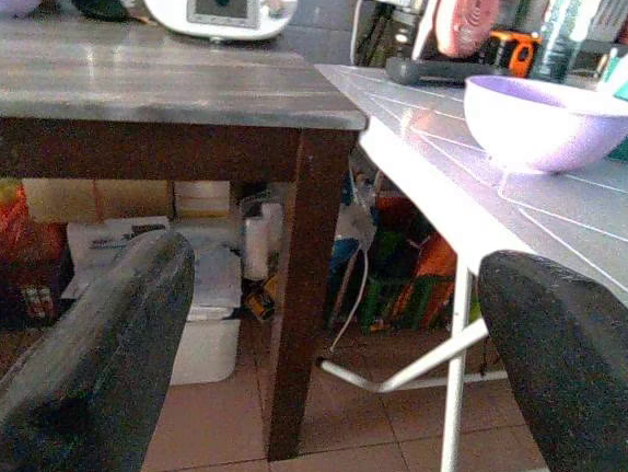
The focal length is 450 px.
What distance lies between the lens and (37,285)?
1.030 m

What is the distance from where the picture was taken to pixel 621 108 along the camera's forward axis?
394 millimetres

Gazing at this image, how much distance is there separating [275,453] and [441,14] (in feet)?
2.807

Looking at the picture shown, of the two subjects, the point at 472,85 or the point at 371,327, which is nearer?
the point at 472,85

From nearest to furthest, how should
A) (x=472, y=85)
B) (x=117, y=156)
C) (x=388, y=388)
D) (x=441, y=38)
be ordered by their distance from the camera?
1. (x=472, y=85)
2. (x=117, y=156)
3. (x=441, y=38)
4. (x=388, y=388)

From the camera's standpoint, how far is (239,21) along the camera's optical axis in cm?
75.1

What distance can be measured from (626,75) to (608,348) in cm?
47.9

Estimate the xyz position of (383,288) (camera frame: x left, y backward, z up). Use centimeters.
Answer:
(-16.3, -104.7, -12.3)

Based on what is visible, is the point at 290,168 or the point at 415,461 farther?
the point at 415,461

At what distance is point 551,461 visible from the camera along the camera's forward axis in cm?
7.5

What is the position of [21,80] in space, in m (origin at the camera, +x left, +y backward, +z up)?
(0.305, -0.452, 0.162)

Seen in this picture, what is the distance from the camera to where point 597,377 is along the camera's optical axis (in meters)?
0.065

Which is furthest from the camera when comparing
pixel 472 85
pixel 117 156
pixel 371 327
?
pixel 371 327

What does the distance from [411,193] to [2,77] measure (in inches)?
17.31

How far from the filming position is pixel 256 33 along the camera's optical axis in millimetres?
755

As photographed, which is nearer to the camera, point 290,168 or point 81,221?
point 290,168

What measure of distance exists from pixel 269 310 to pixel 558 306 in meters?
1.077

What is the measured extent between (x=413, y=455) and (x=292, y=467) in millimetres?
252

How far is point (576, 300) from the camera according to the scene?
7.4cm

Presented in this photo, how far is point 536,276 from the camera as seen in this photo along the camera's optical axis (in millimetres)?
83

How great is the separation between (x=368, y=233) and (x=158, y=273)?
854mm

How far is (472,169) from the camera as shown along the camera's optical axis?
38.9 cm

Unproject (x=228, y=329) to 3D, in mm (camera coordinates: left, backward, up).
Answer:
(179, -921, -193)
